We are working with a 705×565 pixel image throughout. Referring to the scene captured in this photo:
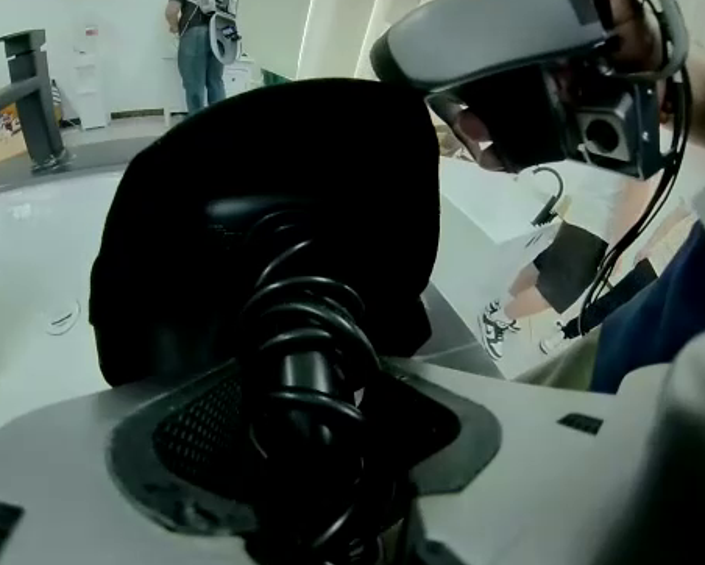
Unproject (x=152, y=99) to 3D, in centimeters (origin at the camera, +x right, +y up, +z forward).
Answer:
(-237.8, 220.4, 166.5)

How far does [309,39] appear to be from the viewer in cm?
224.3

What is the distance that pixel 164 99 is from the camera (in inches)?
61.27

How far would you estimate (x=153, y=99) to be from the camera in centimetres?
168.0

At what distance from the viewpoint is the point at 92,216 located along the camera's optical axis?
0.584 ft

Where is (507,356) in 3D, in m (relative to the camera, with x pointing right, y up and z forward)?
(0.815, -0.400, 1.163)

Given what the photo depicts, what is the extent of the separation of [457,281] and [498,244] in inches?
9.99

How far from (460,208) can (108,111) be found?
12.202 feet

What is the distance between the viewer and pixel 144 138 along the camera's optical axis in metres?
0.228

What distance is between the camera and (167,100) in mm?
1591

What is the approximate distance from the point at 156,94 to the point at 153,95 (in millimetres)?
46

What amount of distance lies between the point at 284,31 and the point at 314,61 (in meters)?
0.647

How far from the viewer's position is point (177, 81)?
58.79 inches

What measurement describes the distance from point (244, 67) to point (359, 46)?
2.136m

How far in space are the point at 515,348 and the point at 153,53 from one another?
13.885 ft

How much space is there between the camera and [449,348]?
0.634 ft

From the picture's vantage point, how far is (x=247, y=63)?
5.740 ft

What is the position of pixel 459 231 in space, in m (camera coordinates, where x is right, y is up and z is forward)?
(0.449, 0.199, 0.948)
